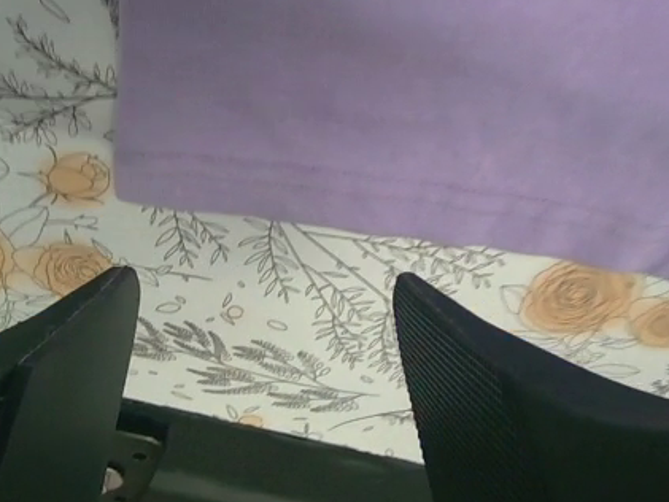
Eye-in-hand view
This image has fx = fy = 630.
Prompt: Which object has the greater depth, pixel (628,18) or pixel (255,456)? Answer in a sentence.
Response: Of pixel (628,18) and pixel (255,456), the one farther from the camera is pixel (255,456).

Prompt: What's the camera's distance to pixel (618,235) (centimeters)? Answer in a sentence.
Response: Seen from the camera, pixel (618,235) lies at a depth of 21.2 centimetres.

Prompt: Quick one: depth of pixel (280,164) (centimeters)? Answer in a sentence.
Response: The distance between the lens and pixel (280,164) is 18.3 centimetres.

Prompt: Distance between pixel (628,18) and pixel (618,235) please
[centimeters] Answer in a sentence.
Response: The actual distance between pixel (628,18) and pixel (618,235) is close to 7.5 centimetres.

